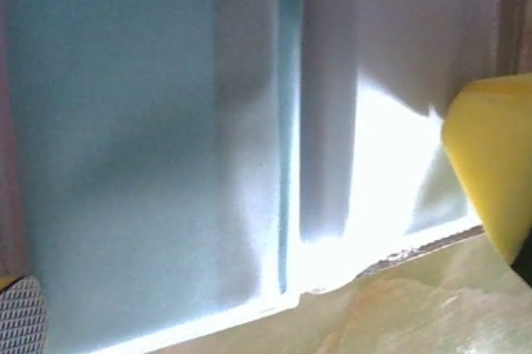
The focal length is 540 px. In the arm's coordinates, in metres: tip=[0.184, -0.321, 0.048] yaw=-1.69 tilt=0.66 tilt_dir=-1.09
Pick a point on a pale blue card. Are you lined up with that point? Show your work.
Pale blue card: pixel (119, 120)
Going straight down, the gripper lands at: (246, 231)
Gap right in the image ≈ -0.025 m
Gap up in the image ≈ 0.026 m
Image right, in the arm's axes = (cos(yaw), sin(yaw)) = (cos(-1.69), sin(-1.69)) = (-0.119, -0.993)
Image up, in the arm's axes = (-sin(yaw), cos(yaw)) = (0.993, -0.119)
Move = gap right · image right + gap up · image up = -0.025 · (-0.119, -0.993) + 0.026 · (0.993, -0.119) = (0.029, 0.022) m
Goal = tip + move = (0.184, -0.321) + (0.029, 0.022) = (0.213, -0.299) m
Distance to move = √(0.029² + 0.022²) = 0.036 m
Lined up (within 0.02 m)? 0.036 ≥ 0.02, so no
